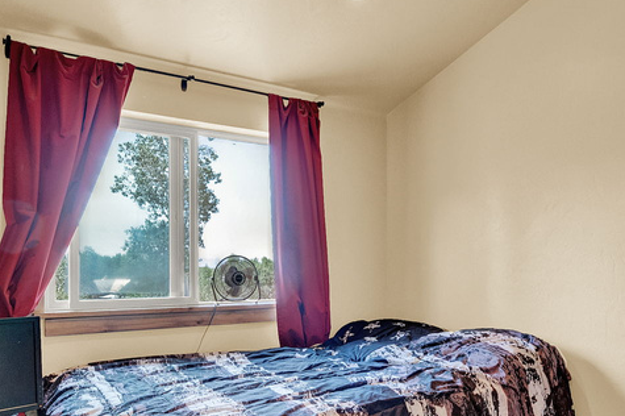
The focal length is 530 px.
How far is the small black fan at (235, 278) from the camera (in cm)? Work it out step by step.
Edges: (210, 279), (258, 279)
Actual span ≈ 27.8 cm
Apparent span = 258 − 210 = 48 px
Depth = focal length × actual span ÷ apparent span = 530 × 27.8 ÷ 48 = 307.0 cm
